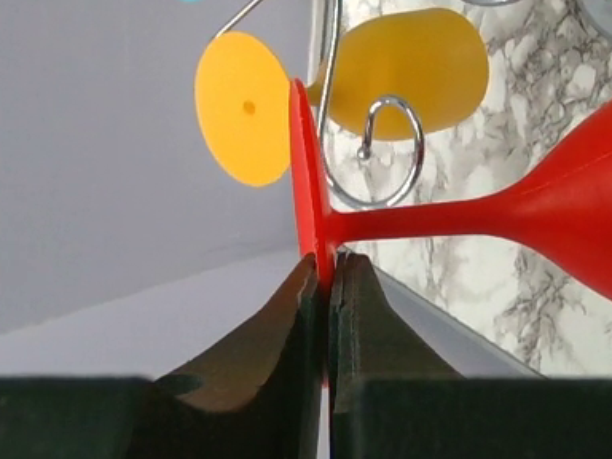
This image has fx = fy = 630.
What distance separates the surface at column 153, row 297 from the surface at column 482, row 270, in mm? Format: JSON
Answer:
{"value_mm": 398}
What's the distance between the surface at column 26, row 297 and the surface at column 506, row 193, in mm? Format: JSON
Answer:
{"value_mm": 674}
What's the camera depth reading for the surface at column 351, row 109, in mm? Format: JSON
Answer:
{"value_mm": 346}
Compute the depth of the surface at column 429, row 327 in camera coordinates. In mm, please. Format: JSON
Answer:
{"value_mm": 730}
